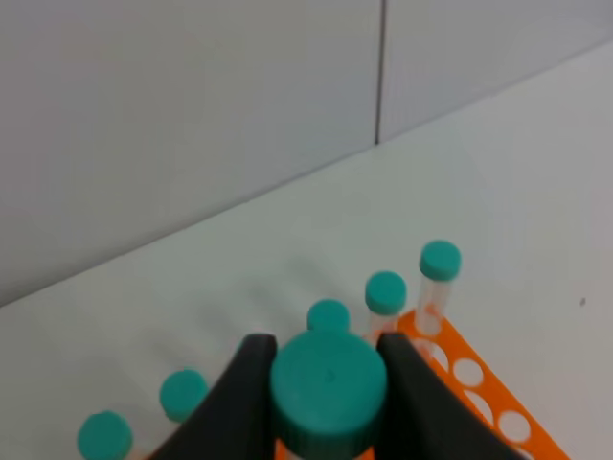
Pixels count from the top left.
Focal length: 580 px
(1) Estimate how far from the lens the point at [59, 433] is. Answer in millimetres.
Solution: 389 mm
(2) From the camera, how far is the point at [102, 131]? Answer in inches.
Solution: 17.7 in
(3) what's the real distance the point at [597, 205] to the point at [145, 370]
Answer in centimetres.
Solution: 40.9 cm
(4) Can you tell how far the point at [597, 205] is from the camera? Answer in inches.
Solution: 20.7 in
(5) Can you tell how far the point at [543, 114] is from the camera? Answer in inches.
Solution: 24.9 in
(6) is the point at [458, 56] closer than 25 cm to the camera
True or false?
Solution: false
